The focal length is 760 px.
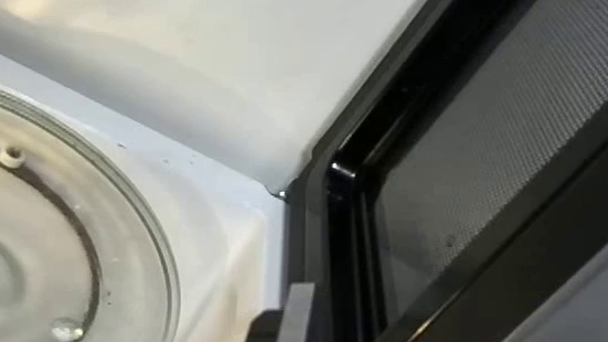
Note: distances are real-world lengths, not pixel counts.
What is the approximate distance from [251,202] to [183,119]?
63 mm

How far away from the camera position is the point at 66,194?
0.430m

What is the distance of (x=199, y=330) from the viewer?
471 mm

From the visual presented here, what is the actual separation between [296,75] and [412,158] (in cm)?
9.9

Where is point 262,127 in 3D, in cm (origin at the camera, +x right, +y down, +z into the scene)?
(-2.4, -2.6, 46.0)

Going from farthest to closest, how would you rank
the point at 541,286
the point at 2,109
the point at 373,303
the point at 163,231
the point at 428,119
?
the point at 163,231, the point at 2,109, the point at 428,119, the point at 373,303, the point at 541,286

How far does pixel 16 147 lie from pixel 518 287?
0.298 metres

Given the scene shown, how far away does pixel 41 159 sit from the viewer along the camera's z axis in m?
0.419

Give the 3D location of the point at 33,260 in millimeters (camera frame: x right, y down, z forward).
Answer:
(-156, 53, 456)

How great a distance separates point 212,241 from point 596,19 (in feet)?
0.825

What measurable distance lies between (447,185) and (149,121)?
0.671 feet

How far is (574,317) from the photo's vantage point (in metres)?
0.196

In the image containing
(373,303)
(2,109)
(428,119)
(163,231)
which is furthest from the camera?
(163,231)

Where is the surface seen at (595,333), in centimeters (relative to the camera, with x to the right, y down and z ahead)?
(8.0, 4.5, 19.9)

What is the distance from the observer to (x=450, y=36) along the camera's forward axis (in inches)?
14.71

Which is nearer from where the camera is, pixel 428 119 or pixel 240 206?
pixel 428 119

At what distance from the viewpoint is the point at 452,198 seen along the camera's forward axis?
316 millimetres

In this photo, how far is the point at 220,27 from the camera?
16.84 inches

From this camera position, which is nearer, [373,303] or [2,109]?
[373,303]

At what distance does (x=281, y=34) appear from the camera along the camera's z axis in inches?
16.93

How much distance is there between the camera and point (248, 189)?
1.496ft

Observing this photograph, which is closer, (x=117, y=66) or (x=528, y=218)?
(x=528, y=218)

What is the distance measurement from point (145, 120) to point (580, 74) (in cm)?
26.9
